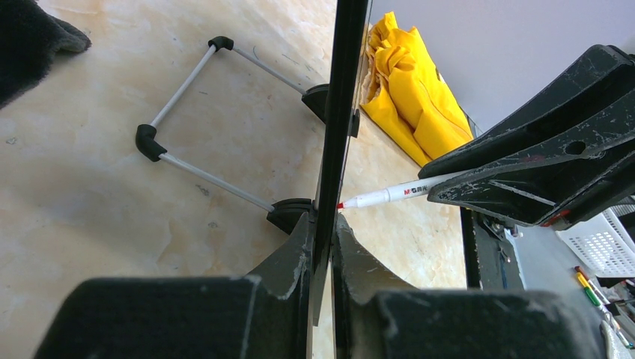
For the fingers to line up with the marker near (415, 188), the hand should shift 0.06 m to the right.
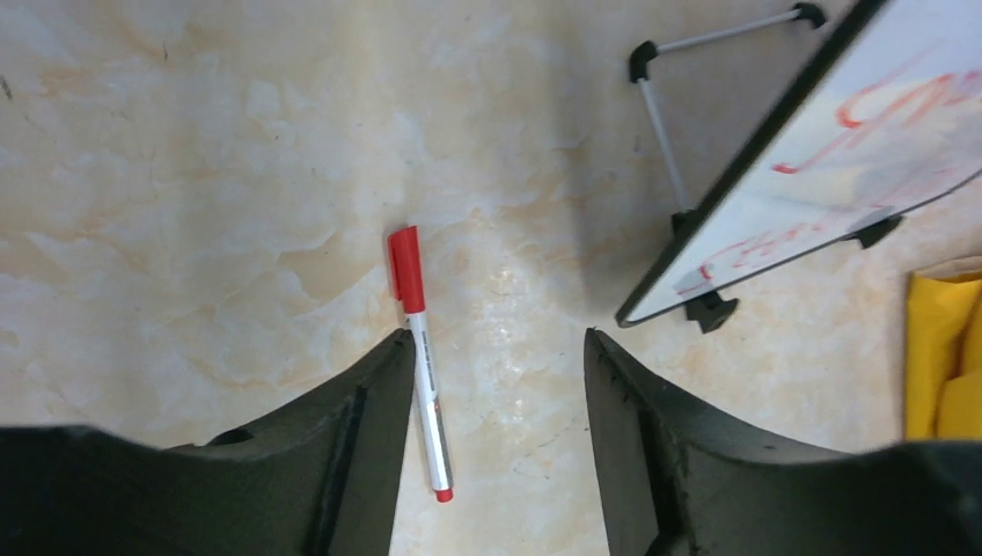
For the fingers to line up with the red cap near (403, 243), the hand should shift 0.05 m to the left.
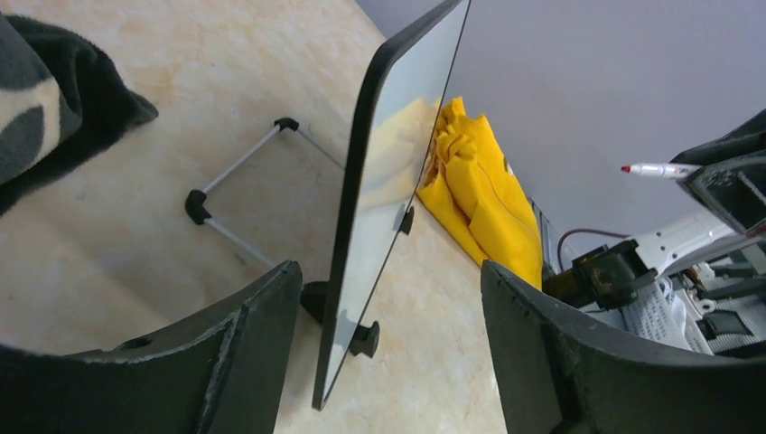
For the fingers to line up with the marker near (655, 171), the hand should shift 0.17 m to the right.
